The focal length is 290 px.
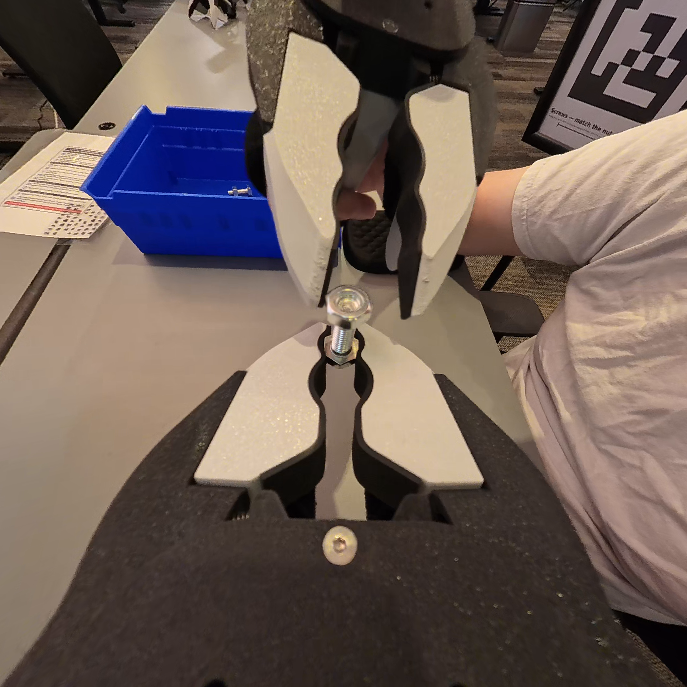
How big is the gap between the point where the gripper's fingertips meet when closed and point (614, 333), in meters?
0.282

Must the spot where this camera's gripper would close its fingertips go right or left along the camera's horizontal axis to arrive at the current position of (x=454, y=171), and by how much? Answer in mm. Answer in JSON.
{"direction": "right", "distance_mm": 41}

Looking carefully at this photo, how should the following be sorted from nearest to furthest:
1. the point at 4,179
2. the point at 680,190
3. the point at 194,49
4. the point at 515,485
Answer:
the point at 515,485, the point at 680,190, the point at 4,179, the point at 194,49

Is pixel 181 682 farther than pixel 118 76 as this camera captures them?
No

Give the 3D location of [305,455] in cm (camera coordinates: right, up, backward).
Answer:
(-0.9, -2.7, -6.9)

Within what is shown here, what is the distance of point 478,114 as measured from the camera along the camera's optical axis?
4.41 inches

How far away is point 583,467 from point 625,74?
2.100 ft

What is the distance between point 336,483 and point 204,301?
0.911 ft

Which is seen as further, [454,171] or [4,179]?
[4,179]

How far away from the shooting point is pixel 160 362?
1.084 ft

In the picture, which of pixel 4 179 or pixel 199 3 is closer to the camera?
pixel 4 179

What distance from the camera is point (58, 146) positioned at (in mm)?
532

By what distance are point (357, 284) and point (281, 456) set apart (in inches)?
14.22

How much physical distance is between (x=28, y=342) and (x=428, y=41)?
0.468 m

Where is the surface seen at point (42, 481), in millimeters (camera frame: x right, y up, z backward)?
(-275, -126, -263)

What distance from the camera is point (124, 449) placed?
0.924 feet

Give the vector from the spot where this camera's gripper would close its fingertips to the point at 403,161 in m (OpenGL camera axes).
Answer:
(0.024, 0.063, 0.032)

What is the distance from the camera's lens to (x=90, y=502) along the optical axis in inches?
10.15

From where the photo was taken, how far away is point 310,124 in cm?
9.3

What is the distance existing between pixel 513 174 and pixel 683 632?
1.943 feet

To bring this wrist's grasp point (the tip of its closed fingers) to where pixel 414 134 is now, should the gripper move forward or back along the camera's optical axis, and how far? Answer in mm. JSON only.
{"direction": "back", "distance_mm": 41}

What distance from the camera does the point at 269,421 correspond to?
7.7cm

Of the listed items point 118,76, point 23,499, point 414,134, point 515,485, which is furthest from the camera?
point 118,76

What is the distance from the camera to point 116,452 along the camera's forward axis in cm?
28.0

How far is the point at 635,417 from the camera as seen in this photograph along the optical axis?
0.833 feet

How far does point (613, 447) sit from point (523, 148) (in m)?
2.574

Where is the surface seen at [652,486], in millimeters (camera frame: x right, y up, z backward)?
(258, -119, -240)
